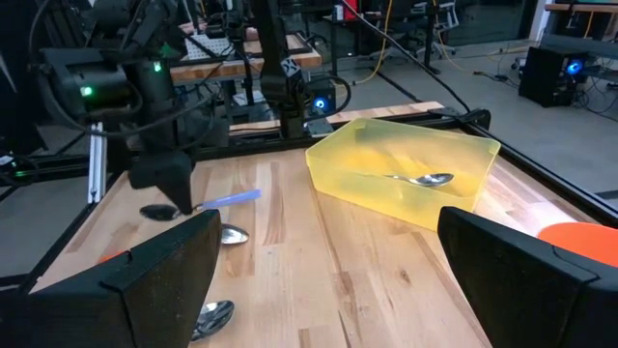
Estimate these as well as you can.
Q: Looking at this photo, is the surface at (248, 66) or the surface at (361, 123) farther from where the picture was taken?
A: surface at (248, 66)
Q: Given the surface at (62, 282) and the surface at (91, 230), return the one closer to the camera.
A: surface at (62, 282)
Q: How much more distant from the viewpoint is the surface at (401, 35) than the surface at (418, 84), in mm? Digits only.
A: 802
